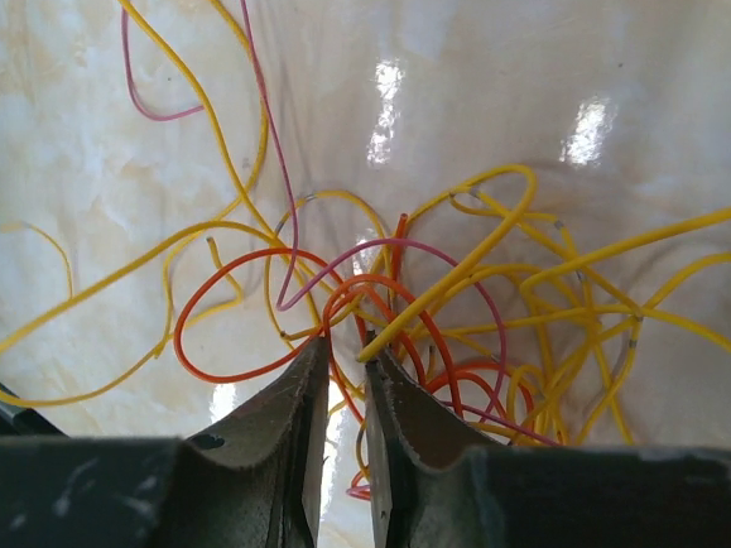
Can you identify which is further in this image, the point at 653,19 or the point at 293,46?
the point at 293,46

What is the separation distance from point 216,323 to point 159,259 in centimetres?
3.7

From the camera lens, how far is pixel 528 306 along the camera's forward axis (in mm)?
128

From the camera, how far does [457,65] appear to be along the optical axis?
4.78 inches

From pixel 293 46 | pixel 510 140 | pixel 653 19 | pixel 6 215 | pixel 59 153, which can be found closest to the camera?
pixel 653 19

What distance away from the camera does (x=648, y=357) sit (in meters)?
0.117

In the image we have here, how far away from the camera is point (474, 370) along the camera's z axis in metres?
0.141

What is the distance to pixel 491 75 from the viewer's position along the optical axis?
118mm

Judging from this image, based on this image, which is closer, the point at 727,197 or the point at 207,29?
the point at 727,197

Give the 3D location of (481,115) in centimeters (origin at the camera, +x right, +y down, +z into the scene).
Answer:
(2.9, -3.9, 12.2)

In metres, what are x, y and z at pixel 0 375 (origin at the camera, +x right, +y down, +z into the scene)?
(-0.240, 0.067, 0.319)

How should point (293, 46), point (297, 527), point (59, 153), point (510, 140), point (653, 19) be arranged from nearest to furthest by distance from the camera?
point (297, 527), point (653, 19), point (510, 140), point (293, 46), point (59, 153)

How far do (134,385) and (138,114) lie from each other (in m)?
0.129

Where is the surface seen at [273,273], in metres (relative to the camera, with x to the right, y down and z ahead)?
(-0.032, 0.000, 0.171)

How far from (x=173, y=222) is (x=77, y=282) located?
3.34 inches

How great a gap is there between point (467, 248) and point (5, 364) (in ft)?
1.043

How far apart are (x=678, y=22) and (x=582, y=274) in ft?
0.182

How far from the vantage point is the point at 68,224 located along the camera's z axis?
228mm

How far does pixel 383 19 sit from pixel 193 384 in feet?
0.531

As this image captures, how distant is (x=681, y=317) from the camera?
11.2 cm

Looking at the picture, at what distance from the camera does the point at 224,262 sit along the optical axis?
0.181 metres

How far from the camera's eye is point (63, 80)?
20.0cm

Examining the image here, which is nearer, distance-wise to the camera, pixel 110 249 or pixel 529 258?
pixel 529 258
